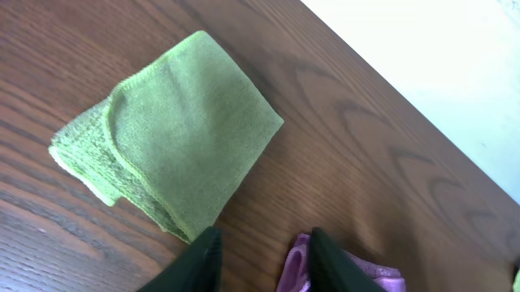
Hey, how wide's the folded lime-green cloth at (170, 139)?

About 5.9 inches, judging by the image.

